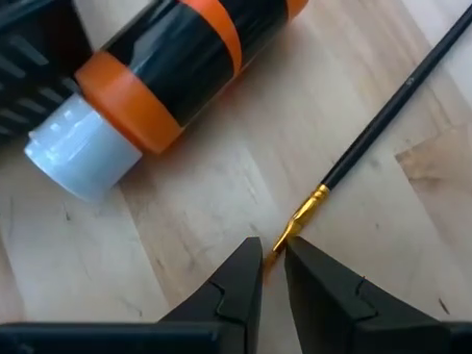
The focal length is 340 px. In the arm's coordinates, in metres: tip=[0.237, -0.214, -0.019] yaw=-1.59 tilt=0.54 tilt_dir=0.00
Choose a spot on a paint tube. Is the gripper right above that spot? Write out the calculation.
Paint tube: pixel (158, 57)
Spot straight below the gripper: (276, 249)
Error right in the picture ≈ -0.033 m
Error up in the picture ≈ 0.049 m
Picture right, in the arm's axes = (cos(yaw), sin(yaw)) = (cos(-1.59), sin(-1.59)) = (-0.019, -1.000)
Picture up, in the arm's axes = (-sin(yaw), cos(yaw)) = (1.000, -0.019)
Move = error right × picture right + error up × picture up = -0.033 × (-0.019, -1.000) + 0.049 × (1.000, -0.019) = (0.050, 0.032) m
Target = tip + move = (0.237, -0.214) + (0.050, 0.032) = (0.287, -0.182) m
Length of the move = √(0.050² + 0.032²) = 0.059 m
Lined up (within 0.02 m)? 0.059 ≥ 0.02, so no
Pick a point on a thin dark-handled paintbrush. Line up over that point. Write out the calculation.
Thin dark-handled paintbrush: pixel (382, 119)
Spot straight below the gripper: (276, 249)
Error right in the picture ≈ 0.036 m
Error up in the picture ≈ 0.043 m
Picture right, in the arm's axes = (cos(yaw), sin(yaw)) = (cos(-1.59), sin(-1.59)) = (-0.019, -1.000)
Picture up, in the arm's axes = (-sin(yaw), cos(yaw)) = (1.000, -0.019)
Move = error right × picture right + error up × picture up = 0.036 × (-0.019, -1.000) + 0.043 × (1.000, -0.019) = (0.042, -0.037) m
Target = tip + move = (0.237, -0.214) + (0.042, -0.037) = (0.279, -0.251) m
Length of the move = √(0.042² + (-0.037)²) = 0.056 m
Lined up before the move (within 0.02 m)? 0.056 ≥ 0.02, so no
